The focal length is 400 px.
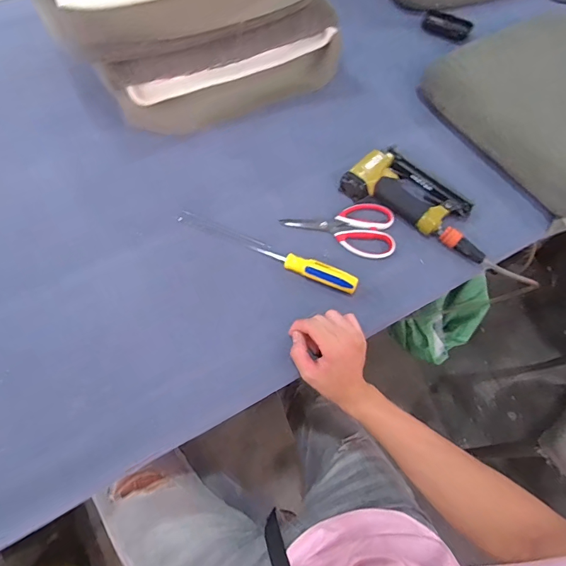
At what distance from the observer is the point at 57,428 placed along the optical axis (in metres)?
0.494

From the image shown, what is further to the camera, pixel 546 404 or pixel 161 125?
pixel 546 404

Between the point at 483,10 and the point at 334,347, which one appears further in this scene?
the point at 483,10

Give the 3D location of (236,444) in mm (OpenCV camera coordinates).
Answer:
(-134, 469, 1153)

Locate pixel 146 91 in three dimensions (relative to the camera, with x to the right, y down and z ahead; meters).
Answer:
(-0.225, -0.316, 0.655)

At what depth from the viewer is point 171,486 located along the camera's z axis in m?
0.572

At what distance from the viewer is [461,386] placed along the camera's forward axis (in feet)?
4.250

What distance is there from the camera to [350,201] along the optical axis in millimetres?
666

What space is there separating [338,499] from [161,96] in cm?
71.0

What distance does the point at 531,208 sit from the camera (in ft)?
2.279

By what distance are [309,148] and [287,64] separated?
0.585ft

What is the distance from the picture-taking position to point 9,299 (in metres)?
0.543

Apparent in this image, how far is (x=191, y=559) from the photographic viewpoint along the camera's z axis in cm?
51.6

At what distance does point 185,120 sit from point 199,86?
0.062 metres

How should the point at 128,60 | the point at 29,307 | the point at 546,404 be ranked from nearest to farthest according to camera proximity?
the point at 29,307 → the point at 128,60 → the point at 546,404

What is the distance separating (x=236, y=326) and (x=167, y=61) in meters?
0.449

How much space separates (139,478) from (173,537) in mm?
96

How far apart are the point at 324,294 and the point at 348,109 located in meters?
0.406

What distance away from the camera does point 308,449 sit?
73.7 centimetres

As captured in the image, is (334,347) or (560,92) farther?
(560,92)

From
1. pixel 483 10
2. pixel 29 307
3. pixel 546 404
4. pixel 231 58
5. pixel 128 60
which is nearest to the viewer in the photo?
pixel 29 307

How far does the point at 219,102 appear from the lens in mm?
728

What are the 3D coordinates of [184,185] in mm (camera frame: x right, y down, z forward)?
(-162, -161, 657)
